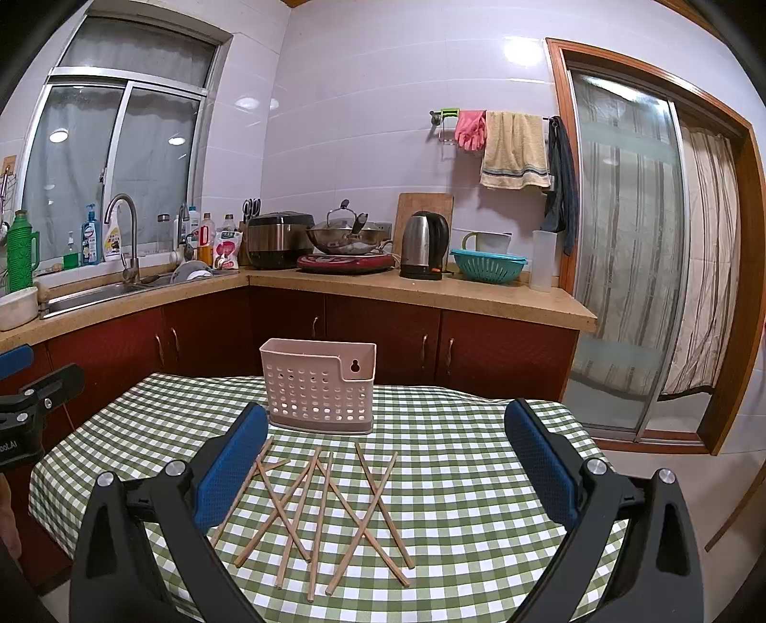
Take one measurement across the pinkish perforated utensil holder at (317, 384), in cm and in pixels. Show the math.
Real size: about 15.6 cm
Edges: (314, 432), (318, 341)
Size in the image = sqrt((318 - 314)^2 + (432 - 341)^2) = 91 px
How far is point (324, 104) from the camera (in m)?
1.299
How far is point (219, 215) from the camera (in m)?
1.212
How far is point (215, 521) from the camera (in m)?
0.062
